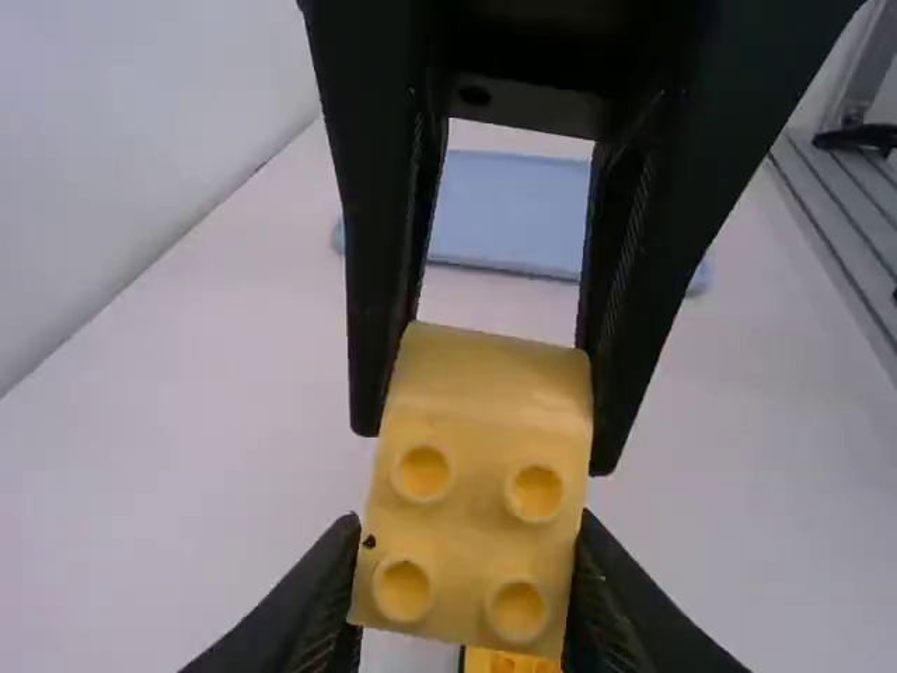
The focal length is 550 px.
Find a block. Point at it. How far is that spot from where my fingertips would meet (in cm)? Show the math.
Where the fingertips would meet: at (463, 540), depth ≈ 9.5 cm
Block: at (478, 494), depth ≈ 8.1 cm
Forward = object depth - fingertip depth = 8.1 - 9.5 = -1.4 cm
Right of the fingertips ≈ 0.2 cm
Down from the fingertips ≈ -1.2 cm
Total distance = sqrt(forward^2 + right^2 + down^2) = sqrt((-1.4)^2 + 0.2^2 + (-1.2)^2) = 1.9 cm
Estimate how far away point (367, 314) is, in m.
0.080
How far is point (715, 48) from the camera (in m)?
0.067
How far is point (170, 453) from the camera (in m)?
0.367
